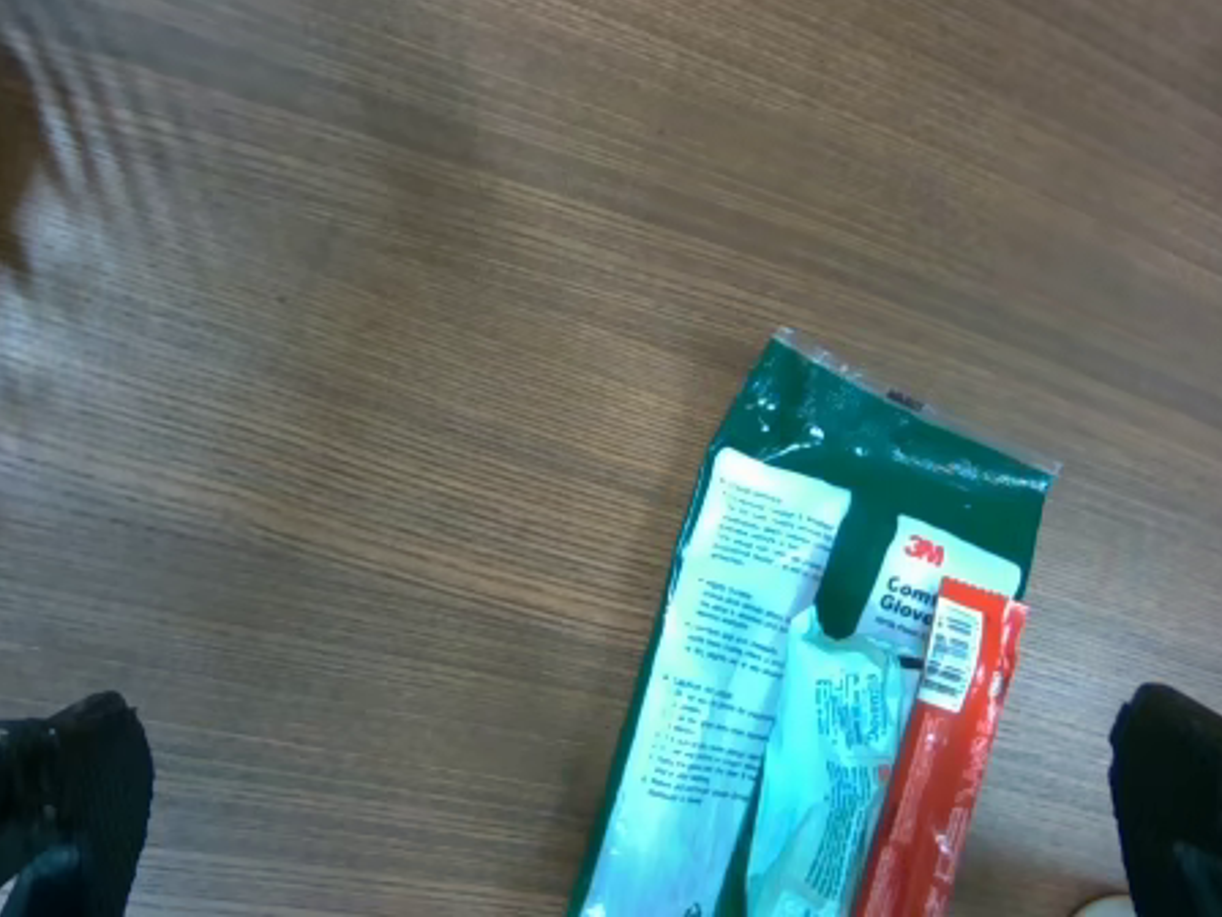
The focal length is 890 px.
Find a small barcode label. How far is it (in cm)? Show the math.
Pixel: (956, 639)
Edges: (942, 706), (962, 607)
Span in the image = √((962 - 942)² + (706 - 607)²) = 101 px
Actual span ≈ 3.1 cm
Depth = focal length · actual span / span in the image = 890 · 3.1 / 101 = 27.3 cm
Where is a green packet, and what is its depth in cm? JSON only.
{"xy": [857, 503], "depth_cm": 31.3}
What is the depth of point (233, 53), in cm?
27.9
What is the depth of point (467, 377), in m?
0.292
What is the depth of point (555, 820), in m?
0.291
